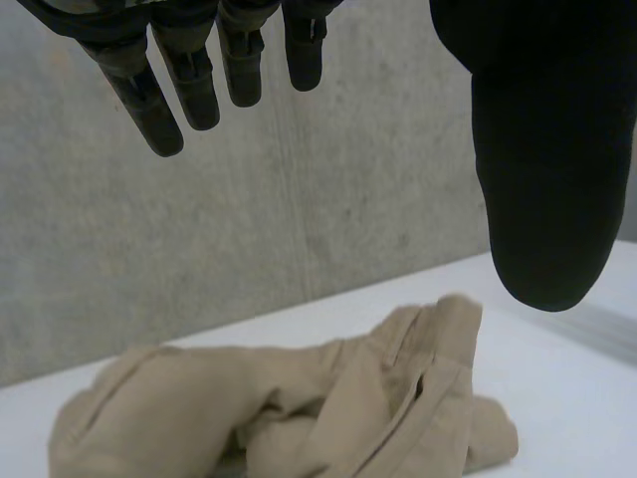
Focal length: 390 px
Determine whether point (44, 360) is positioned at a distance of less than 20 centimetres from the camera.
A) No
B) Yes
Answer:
A)
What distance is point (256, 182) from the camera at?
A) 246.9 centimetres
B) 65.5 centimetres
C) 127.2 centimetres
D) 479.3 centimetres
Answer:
B)
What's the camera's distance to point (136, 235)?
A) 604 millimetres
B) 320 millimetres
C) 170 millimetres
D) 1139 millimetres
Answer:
A)
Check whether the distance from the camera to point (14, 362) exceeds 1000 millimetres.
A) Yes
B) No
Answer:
B)
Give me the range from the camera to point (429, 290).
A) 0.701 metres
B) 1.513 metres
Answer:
A)
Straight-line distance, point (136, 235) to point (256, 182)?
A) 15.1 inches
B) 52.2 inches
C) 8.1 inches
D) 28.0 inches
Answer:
C)
